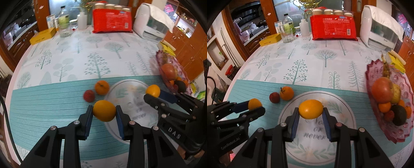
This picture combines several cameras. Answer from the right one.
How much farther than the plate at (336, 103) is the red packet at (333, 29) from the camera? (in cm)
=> 13.3 centimeters
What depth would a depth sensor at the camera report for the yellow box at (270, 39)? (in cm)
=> 44.4 centimeters
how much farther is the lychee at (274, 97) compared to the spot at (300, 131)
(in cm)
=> 3.0 centimeters
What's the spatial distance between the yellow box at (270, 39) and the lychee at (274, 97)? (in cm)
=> 49.9 centimeters
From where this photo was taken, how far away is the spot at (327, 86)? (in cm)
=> 23.1 centimeters
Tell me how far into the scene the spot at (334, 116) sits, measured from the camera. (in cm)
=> 18.3 centimeters
